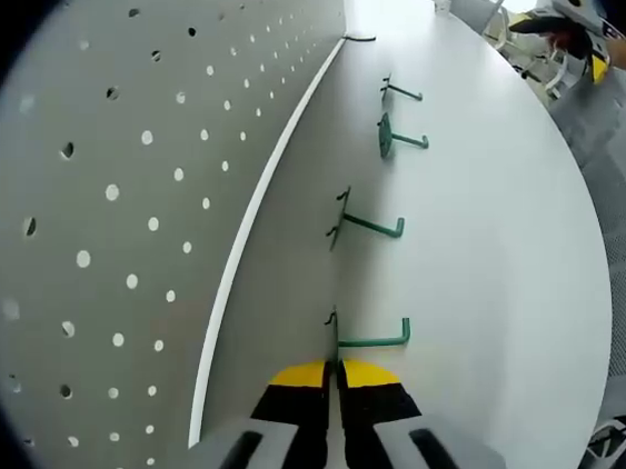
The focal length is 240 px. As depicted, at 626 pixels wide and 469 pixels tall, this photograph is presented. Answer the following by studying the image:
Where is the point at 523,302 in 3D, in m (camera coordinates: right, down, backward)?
(0.141, 0.043, -0.106)

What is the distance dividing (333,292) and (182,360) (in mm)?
98

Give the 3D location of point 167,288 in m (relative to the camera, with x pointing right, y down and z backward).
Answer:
(-0.071, 0.024, -0.095)

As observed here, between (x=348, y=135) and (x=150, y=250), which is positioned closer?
(x=150, y=250)

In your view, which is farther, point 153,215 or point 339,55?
point 339,55

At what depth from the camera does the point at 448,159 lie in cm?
16.5

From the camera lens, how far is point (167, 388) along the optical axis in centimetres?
8.7

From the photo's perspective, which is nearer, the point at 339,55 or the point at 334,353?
the point at 334,353

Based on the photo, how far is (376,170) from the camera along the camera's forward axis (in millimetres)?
169

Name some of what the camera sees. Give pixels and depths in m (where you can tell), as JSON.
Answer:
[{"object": "white table", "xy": [484, 269], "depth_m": 0.123}, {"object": "white pegboard mounting plate", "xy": [116, 202]}]

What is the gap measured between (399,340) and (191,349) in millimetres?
120

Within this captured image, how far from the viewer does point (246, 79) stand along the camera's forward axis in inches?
4.85

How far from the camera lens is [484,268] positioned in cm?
12.3

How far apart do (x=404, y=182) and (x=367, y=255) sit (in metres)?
0.064

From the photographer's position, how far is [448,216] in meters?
0.143

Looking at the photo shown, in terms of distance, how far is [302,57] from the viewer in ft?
0.628

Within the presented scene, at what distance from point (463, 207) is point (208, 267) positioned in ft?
0.571

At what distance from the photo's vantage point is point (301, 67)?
0.642 feet
